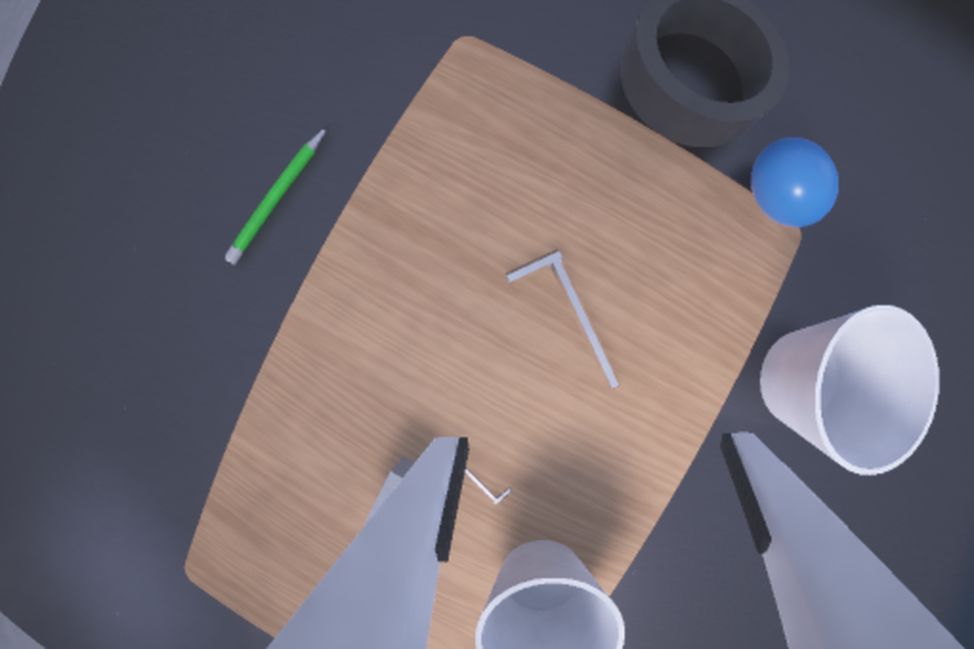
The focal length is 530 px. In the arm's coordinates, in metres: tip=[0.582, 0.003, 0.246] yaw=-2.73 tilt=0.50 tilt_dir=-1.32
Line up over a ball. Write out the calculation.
Ball: pixel (795, 182)
Going straight down, the gripper lands at: (547, 376)
Gap right in the picture ~ 0.139 m
Gap up in the picture ~ 0.112 m
Picture right, in the arm's axes = (cos(yaw), sin(yaw)) = (cos(-2.73), sin(-2.73)) = (-0.916, -0.400)
Picture up, in the arm's axes = (-sin(yaw), cos(yaw)) = (0.400, -0.916)
Move = gap right * picture right + gap up * picture up = 0.139 * (-0.916, -0.400) + 0.112 * (0.400, -0.916) = (-0.083, -0.158) m
Goal = tip + move = (0.582, 0.003) + (-0.083, -0.158) = (0.499, -0.155) m
Length of the move = sqrt((-0.083)**2 + (-0.158)**2) = 0.178 m
Lined up to begin with (within 0.02 m)? 0.178 >= 0.02, so no
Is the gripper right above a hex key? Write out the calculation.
Hex key: pixel (573, 304)
Going straight down, the gripper lands at: (547, 376)
Gap right in the picture ~ 0.015 m
Gap up in the picture ~ 0.042 m
Picture right, in the arm's axes = (cos(yaw), sin(yaw)) = (cos(-2.73), sin(-2.73)) = (-0.916, -0.400)
Picture up, in the arm's axes = (-sin(yaw), cos(yaw)) = (0.400, -0.916)
Move = gap right * picture right + gap up * picture up = 0.015 * (-0.916, -0.400) + 0.042 * (0.400, -0.916) = (0.003, -0.044) m
Goal = tip + move = (0.582, 0.003) + (0.003, -0.044) = (0.585, -0.041) m
Length of the move = sqrt(0.003**2 + (-0.044)**2) = 0.044 m
Lined up (within 0.02 m)? 0.044 >= 0.02, so no
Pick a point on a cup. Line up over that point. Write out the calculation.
Cup: pixel (549, 623)
Going straight down, the gripper lands at: (547, 376)
Gap right in the picture ~ -0.001 m
Gap up in the picture ~ -0.157 m
Picture right, in the arm's axes = (cos(yaw), sin(yaw)) = (cos(-2.73), sin(-2.73)) = (-0.916, -0.400)
Picture up, in the arm's axes = (-sin(yaw), cos(yaw)) = (0.400, -0.916)
Move = gap right * picture right + gap up * picture up = -0.001 * (-0.916, -0.400) + (-0.157) * (0.400, -0.916) = (-0.062, 0.144) m
Goal = tip + move = (0.582, 0.003) + (-0.062, 0.144) = (0.520, 0.147) m
Length of the move = sqrt((-0.062)**2 + 0.144**2) = 0.157 m
Lined up to begin with (within 0.02 m)? 0.157 >= 0.02, so no
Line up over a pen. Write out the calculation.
Pen: pixel (274, 197)
Going straight down, the gripper lands at: (547, 376)
Gap right in the picture ~ -0.172 m
Gap up in the picture ~ 0.110 m
Picture right, in the arm's axes = (cos(yaw), sin(yaw)) = (cos(-2.73), sin(-2.73)) = (-0.916, -0.400)
Picture up, in the arm's axes = (-sin(yaw), cos(yaw)) = (0.400, -0.916)
Move = gap right * picture right + gap up * picture up = -0.172 * (-0.916, -0.400) + 0.110 * (0.400, -0.916) = (0.202, -0.032) m
Goal = tip + move = (0.582, 0.003) + (0.202, -0.032) = (0.784, -0.029) m
Length of the move = sqrt(0.202**2 + (-0.032)**2) = 0.205 m
Lined up to begin with (within 0.02 m)? 0.205 >= 0.02, so no
